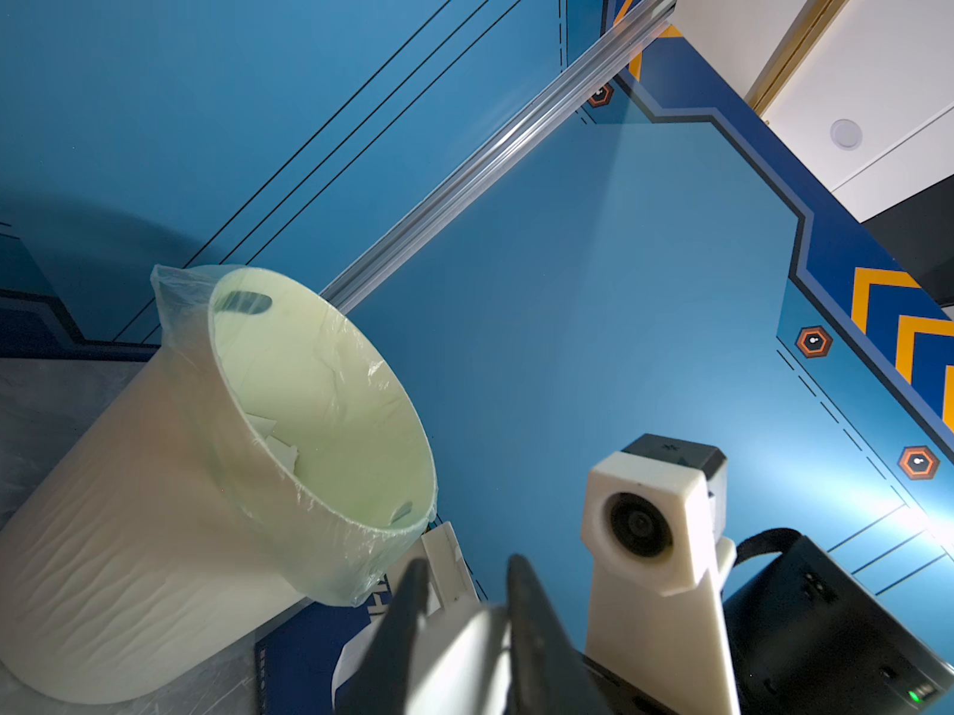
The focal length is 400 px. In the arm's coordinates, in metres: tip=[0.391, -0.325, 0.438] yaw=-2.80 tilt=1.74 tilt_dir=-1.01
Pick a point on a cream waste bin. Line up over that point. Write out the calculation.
Cream waste bin: pixel (242, 493)
Where the gripper would land: (458, 587)
Error right in the image ≈ -0.039 m
Error up in the image ≈ 0.140 m
Image right, in the arm's axes = (cos(yaw), sin(yaw)) = (cos(-2.80), sin(-2.80)) = (-0.942, -0.335)
Image up, in the arm's axes = (-sin(yaw), cos(yaw)) = (0.335, -0.942)
Move = error right * image right + error up * image up = -0.039 * (-0.942, -0.335) + 0.140 * (0.335, -0.942) = (0.084, -0.119) m
New position = tip + move = (0.391, -0.325) + (0.084, -0.119) = (0.475, -0.444) m
Distance to move = sqrt(0.084^2 + (-0.119)^2) = 0.146 m
Already lined up (within 0.02 m)? 0.146 >= 0.02, so no
